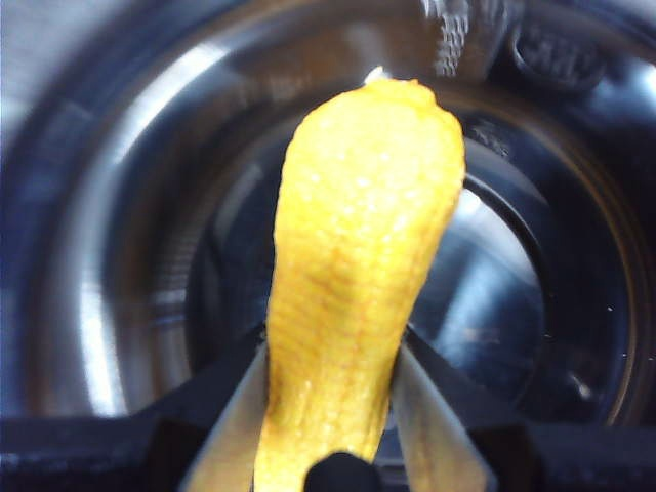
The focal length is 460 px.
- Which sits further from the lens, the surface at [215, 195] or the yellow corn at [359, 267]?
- the surface at [215, 195]
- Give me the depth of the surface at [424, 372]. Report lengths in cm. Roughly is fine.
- 10 centimeters
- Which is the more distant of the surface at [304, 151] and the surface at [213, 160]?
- the surface at [213, 160]
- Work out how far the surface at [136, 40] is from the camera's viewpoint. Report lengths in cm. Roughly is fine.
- 13 centimeters
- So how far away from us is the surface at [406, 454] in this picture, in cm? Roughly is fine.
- 10 centimeters
